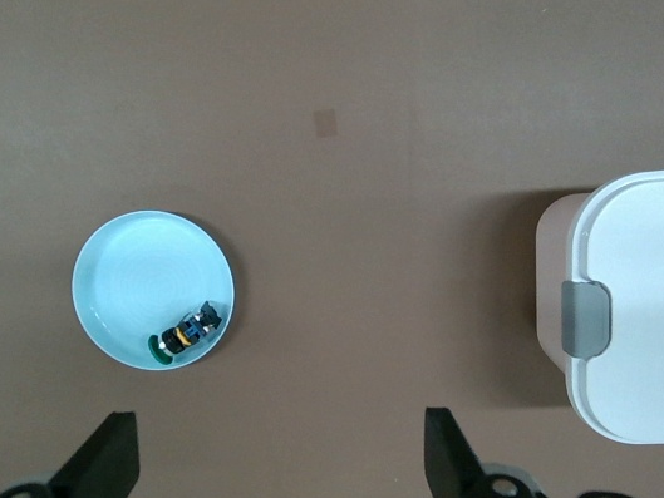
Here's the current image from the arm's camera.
pixel [314, 117] observed depth (cm)	53.5
pixel [40, 43] camera distance (cm)	52.1
dist pixel [40, 43] to pixel [314, 117] (cm)	31.6
